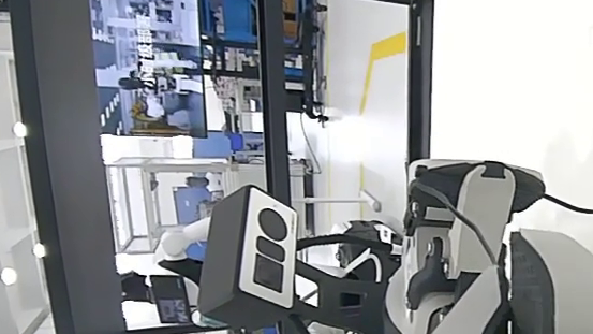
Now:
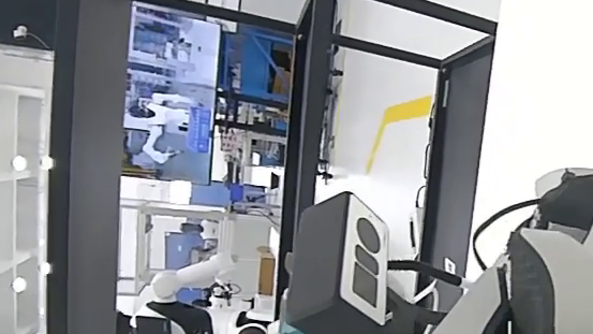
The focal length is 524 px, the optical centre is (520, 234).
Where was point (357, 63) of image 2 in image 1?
out of view
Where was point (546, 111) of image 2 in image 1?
[480, 63]
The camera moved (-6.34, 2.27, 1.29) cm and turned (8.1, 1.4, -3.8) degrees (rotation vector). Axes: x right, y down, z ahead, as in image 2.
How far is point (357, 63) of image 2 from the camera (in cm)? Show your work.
Same point in image 1: out of view, so can't triangulate
Estimated depth ≈ 406.7 cm
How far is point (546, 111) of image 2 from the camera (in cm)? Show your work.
Same point in image 1: (480, 63)
Lens distortion: small
Corrected for the turn = (480, 63) rotated by (-8.1, -1.4, 3.8) degrees = (477, 139)
Disparity in x = 477 − 546 = -69 px
Pixels from centre = 477 − 520 = -43 px
Depth = (focal length × move right − pixels from centre × move ahead) / disparity = (524 × (-6.34) − (-43) × 1.29) / (-69) = (-3322.16 − (-55.47)) / (-69) = -3266.69 / (-69) = 47.3 cm
